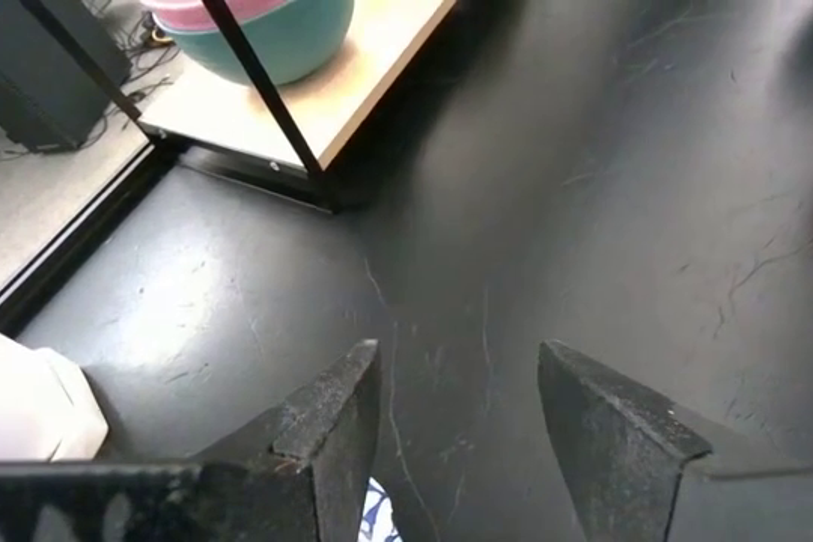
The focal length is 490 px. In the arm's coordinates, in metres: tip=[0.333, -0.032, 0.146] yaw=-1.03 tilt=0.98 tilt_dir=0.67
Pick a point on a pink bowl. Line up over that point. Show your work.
Pink bowl: pixel (196, 23)
Where the gripper would land: (500, 498)
Gap right in the image ≈ -0.152 m
Gap up in the image ≈ 0.251 m
Image right, in the arm's axes = (cos(yaw), sin(yaw)) = (cos(-1.03), sin(-1.03)) = (0.515, -0.857)
Image up, in the arm's axes = (-sin(yaw), cos(yaw)) = (0.857, 0.515)
Move = gap right × image right + gap up × image up = -0.152 × (0.515, -0.857) + 0.251 × (0.857, 0.515) = (0.137, 0.260) m
Target = tip + move = (0.333, -0.032) + (0.137, 0.260) = (0.470, 0.228) m
Length of the move = √(0.137² + 0.260²) = 0.294 m
Lined up before the move (within 0.02 m)? 0.294 ≥ 0.02, so no
